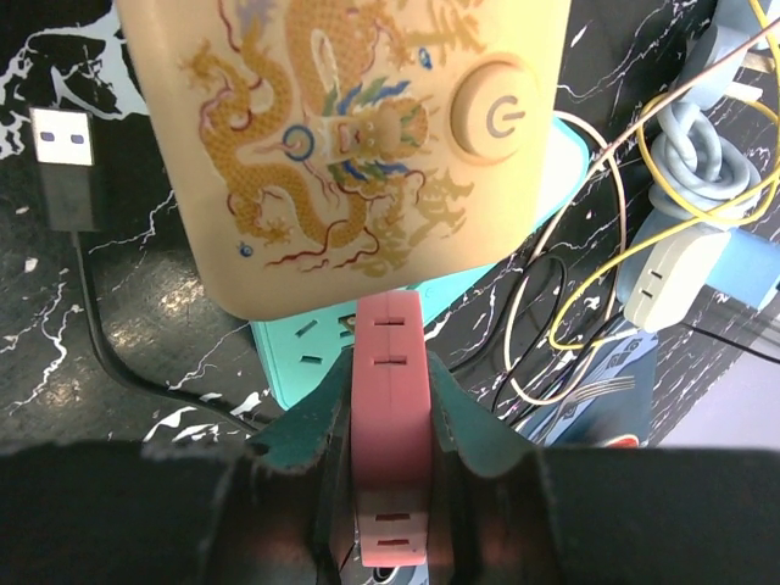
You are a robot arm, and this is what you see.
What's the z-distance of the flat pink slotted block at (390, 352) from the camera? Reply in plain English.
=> The photo places the flat pink slotted block at (390, 352) at a depth of 11.4 cm.
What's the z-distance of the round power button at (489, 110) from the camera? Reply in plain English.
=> The photo places the round power button at (489, 110) at a depth of 6.9 cm.
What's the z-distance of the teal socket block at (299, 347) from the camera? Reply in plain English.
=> The photo places the teal socket block at (299, 347) at a depth of 16.7 cm.
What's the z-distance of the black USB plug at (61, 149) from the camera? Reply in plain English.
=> The photo places the black USB plug at (61, 149) at a depth of 11.4 cm.
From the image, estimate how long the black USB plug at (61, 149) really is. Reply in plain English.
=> The span of the black USB plug at (61, 149) along its longest direction is 2.9 cm.
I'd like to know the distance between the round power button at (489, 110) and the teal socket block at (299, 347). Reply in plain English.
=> The distance from the round power button at (489, 110) to the teal socket block at (299, 347) is 11.7 cm.
